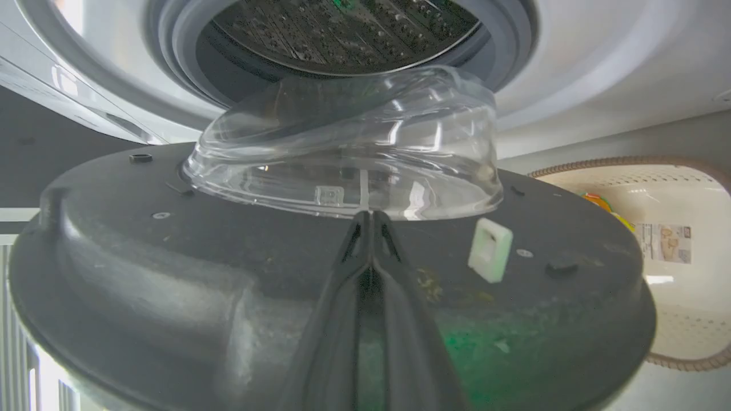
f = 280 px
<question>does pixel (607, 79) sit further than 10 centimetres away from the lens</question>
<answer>yes</answer>
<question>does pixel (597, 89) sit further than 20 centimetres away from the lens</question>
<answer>yes</answer>
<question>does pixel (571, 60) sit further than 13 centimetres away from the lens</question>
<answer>yes</answer>
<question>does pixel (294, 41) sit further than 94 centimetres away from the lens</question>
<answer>no</answer>
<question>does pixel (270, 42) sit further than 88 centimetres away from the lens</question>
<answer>no</answer>
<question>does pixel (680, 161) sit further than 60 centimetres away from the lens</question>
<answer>no</answer>
